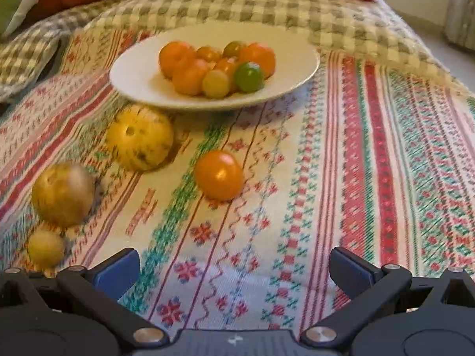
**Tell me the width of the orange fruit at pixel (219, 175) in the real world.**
3.2 cm

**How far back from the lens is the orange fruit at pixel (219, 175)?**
19.0 cm

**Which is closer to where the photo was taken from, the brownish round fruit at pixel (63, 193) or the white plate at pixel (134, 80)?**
The brownish round fruit

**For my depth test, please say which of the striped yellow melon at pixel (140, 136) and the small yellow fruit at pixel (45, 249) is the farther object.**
The striped yellow melon

